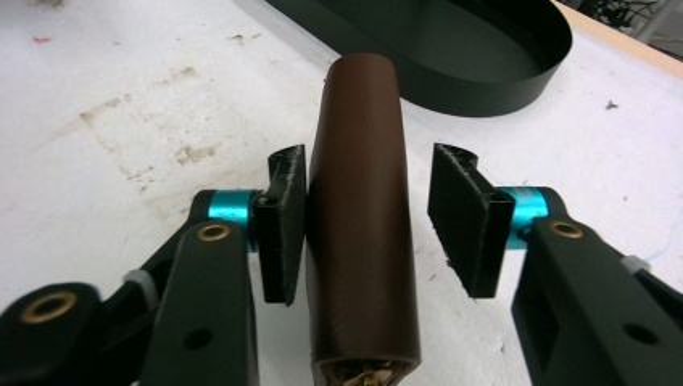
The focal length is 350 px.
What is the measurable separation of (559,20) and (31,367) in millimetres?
327

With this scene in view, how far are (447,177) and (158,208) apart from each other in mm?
147

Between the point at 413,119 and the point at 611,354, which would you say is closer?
the point at 611,354

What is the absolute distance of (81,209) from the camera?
176 millimetres

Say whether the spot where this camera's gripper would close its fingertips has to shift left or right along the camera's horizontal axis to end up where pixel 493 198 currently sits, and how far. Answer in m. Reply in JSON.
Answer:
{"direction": "right", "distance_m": 0.027}

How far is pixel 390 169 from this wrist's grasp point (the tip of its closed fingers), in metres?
0.02

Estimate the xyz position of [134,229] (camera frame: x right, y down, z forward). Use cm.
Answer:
(-10.2, 1.8, 17.2)

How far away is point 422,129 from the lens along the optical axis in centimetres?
22.6

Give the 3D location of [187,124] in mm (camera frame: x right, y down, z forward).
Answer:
(-94, -42, 214)

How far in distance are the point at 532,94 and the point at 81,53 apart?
31.4 cm

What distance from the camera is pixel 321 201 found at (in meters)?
0.11

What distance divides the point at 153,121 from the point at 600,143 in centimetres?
28.8

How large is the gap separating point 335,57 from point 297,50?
30mm

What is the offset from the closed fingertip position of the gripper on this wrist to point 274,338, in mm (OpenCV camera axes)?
(-37, 56, 36)

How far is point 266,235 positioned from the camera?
8.1 cm

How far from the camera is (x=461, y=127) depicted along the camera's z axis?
0.23m

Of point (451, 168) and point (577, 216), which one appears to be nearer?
point (451, 168)

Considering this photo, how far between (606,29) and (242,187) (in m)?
0.38

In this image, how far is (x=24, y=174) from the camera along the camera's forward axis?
18.5 centimetres

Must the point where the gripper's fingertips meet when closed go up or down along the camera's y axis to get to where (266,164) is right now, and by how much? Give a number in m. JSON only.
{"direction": "up", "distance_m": 0.022}

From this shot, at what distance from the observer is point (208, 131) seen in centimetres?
21.2

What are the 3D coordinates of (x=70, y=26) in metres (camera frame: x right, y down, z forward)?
(-0.204, -0.125, 0.261)

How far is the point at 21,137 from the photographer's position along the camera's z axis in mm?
199

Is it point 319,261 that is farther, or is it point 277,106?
point 277,106

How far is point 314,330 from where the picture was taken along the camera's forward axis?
90 millimetres

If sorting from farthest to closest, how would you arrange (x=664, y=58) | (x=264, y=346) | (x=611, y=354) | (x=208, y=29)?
(x=664, y=58) → (x=208, y=29) → (x=264, y=346) → (x=611, y=354)

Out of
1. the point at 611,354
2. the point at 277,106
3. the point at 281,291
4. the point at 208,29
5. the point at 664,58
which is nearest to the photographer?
the point at 611,354
